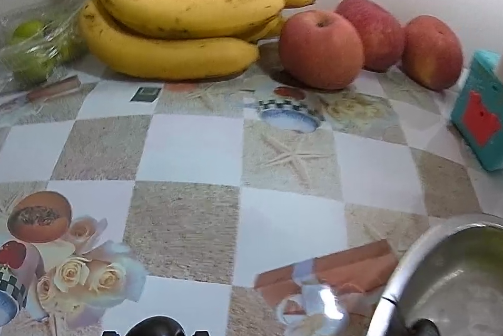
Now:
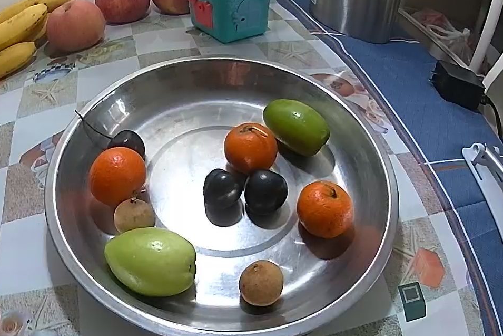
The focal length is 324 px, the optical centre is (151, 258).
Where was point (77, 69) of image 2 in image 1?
[331, 129]
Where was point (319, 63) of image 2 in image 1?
out of view
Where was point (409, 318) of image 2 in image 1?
out of view
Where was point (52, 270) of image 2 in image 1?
out of view
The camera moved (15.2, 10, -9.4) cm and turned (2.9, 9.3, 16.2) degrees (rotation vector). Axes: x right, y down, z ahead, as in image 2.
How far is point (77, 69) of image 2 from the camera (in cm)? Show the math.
In image 1: (331, 129)
Lens distortion: too large to triangulate
Estimated depth ≈ 31.5 cm
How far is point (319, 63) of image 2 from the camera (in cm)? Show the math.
In image 1: out of view, so can't triangulate
Estimated depth ≈ 26.7 cm
